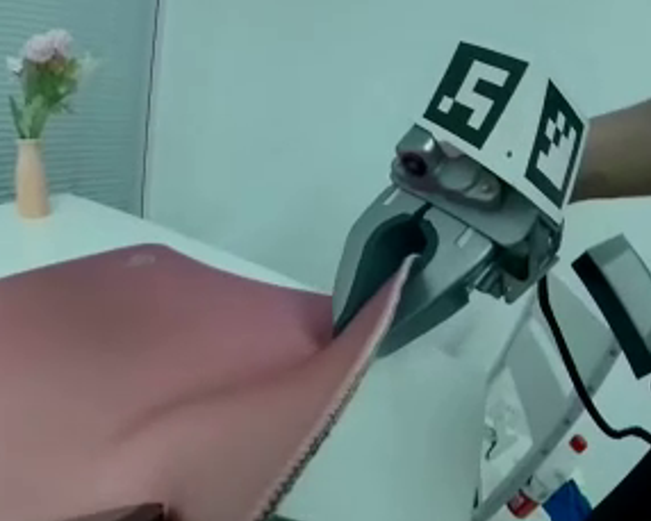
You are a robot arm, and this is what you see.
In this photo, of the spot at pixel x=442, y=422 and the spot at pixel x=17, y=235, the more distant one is the spot at pixel x=17, y=235.
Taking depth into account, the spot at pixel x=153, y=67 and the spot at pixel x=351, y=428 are 126 cm apart.
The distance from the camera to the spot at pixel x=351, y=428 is 26 cm.
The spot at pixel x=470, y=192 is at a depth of 21 cm.
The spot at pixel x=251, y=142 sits 107 cm from the camera.
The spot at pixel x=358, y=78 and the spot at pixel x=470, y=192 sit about 90 cm from each other.
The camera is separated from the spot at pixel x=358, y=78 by 99 cm.
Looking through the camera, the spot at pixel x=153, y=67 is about 104 cm away.
